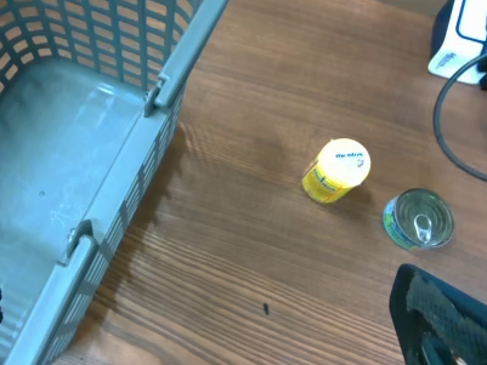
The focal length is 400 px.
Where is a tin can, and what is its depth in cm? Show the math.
Position in the image: (417, 212)
Endpoints: (418, 189), (418, 247)
Apparent span = 247 - 189 = 58 px
Physical span: about 7.2 cm
Depth = focal length * physical span / apparent span = 400 * 7.2 / 58 = 49.7 cm
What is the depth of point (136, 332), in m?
0.446
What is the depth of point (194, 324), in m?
0.453
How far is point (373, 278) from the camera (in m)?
0.482
